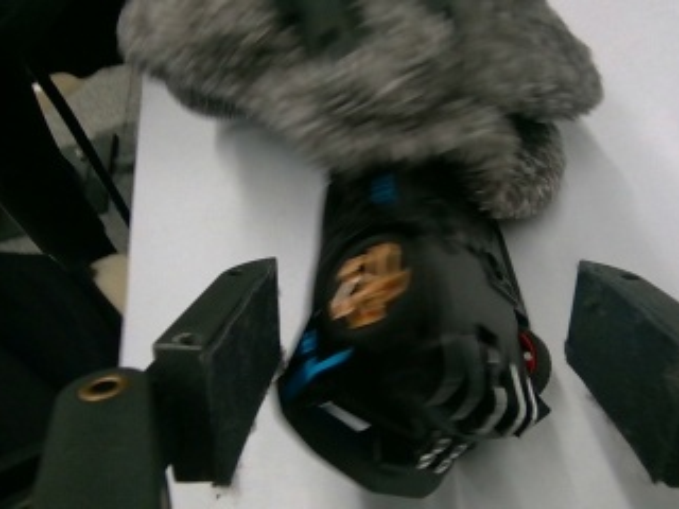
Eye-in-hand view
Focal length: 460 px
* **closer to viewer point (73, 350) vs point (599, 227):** point (599, 227)
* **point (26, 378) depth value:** 24.9 centimetres
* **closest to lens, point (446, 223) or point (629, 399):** point (629, 399)
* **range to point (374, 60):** 9.9 centimetres
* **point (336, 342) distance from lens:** 9.0 centimetres
